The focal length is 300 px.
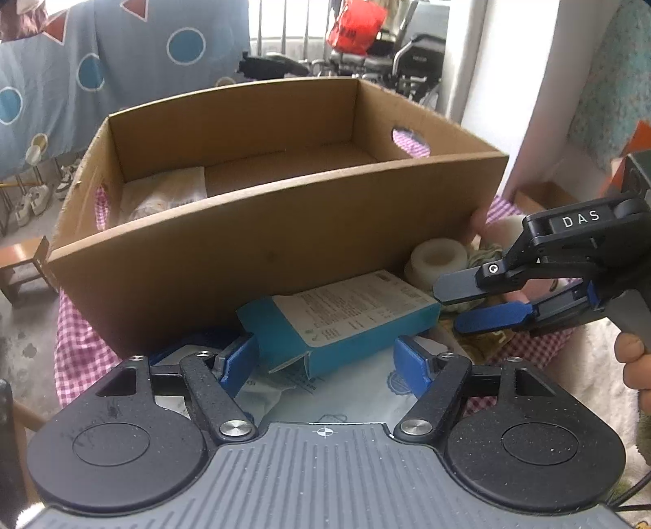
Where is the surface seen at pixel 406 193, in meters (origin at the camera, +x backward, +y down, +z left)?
(-0.191, -0.048, -0.051)

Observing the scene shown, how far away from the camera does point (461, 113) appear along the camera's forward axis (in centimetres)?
95.5

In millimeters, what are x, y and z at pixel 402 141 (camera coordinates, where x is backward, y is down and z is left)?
(-389, -174, -103)

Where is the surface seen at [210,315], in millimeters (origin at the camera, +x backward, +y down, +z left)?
(-179, 29, 73)

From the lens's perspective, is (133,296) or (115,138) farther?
(115,138)

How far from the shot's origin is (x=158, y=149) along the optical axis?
32.1 centimetres

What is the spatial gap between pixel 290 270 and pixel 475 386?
12.9 centimetres

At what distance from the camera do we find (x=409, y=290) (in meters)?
0.205

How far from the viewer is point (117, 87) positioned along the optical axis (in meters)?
1.059

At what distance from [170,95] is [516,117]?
156.6 cm

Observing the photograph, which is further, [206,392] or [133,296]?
[133,296]

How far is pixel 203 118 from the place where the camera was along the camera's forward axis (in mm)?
325

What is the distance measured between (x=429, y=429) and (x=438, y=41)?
137.1 cm

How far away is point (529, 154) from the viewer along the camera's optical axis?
0.849 meters

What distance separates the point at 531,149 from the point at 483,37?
0.429m

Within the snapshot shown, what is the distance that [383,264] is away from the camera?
0.764 ft

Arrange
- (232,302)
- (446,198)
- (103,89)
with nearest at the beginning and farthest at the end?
(232,302), (446,198), (103,89)

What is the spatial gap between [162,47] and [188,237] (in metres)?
1.598

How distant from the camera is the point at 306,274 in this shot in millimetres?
197

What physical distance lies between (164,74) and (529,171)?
5.620 ft

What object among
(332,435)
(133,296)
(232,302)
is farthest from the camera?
(232,302)

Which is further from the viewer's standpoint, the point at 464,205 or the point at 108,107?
the point at 108,107

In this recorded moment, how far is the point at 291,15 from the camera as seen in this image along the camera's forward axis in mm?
1276
